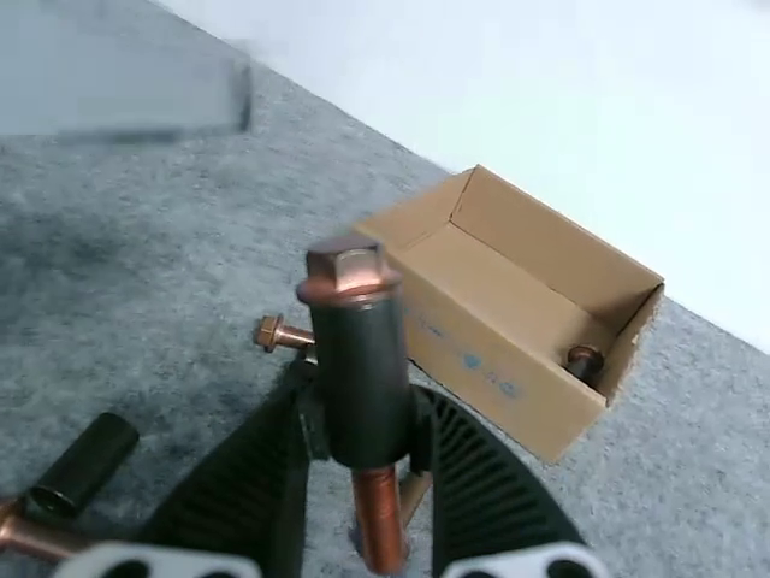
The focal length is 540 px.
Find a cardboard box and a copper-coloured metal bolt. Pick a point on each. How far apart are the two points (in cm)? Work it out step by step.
Cardboard box: pixel (509, 285), depth ≈ 37.4 cm
Copper-coloured metal bolt: pixel (271, 334), depth ≈ 25.9 cm
Difference in the image plane ≈ 13.9 cm
Depth difference = 37.4 − 25.9 = 11.5 cm
Straight-line distance = √(difference in the image plane² + depth difference²) = √(13.9² + 11.5²) = 18.0 cm
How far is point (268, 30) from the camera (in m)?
0.525
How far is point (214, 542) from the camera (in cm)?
7.6
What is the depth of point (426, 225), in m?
0.372
